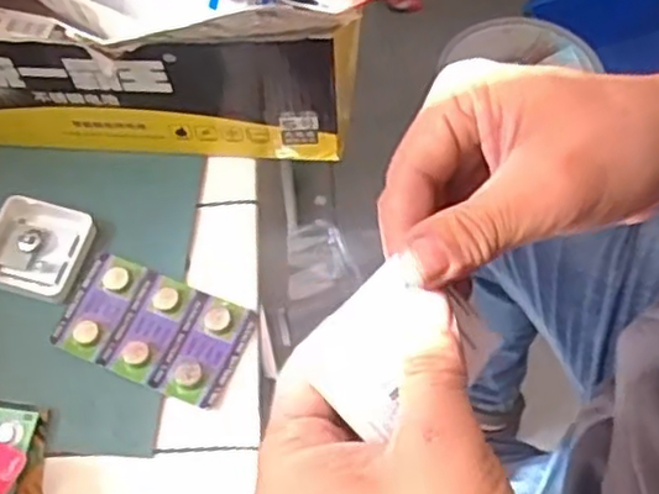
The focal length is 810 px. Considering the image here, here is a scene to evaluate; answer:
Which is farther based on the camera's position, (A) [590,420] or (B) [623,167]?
(A) [590,420]

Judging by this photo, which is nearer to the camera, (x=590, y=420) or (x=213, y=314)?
(x=213, y=314)

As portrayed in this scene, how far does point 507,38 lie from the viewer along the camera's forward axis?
1124mm

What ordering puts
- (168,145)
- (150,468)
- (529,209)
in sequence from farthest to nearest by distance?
(168,145), (150,468), (529,209)

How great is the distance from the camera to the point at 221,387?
0.346 meters

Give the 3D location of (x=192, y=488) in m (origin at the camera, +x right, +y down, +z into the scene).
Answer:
(-0.056, 0.097, 0.327)

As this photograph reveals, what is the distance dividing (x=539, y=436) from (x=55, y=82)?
2.725 ft

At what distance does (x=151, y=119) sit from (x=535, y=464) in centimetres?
28.8

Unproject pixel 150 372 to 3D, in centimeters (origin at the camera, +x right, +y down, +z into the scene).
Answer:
(-7.8, 5.4, 34.9)

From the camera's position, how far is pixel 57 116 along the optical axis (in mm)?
384

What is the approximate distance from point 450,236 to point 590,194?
45mm

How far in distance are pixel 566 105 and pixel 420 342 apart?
0.301ft

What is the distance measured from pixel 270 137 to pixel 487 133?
0.134 meters

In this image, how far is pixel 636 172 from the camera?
0.881ft

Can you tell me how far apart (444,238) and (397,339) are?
0.036 m

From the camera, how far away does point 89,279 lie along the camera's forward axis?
14.50 inches

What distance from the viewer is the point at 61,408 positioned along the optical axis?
34.4cm

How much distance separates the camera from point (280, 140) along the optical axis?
387 mm

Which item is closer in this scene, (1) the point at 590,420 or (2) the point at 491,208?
(2) the point at 491,208

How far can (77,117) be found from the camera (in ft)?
1.259

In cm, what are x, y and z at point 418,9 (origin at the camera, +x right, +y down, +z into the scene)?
(15.8, -42.6, 144.2)

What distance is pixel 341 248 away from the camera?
118.4 centimetres

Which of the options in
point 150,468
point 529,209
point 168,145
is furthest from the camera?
point 168,145
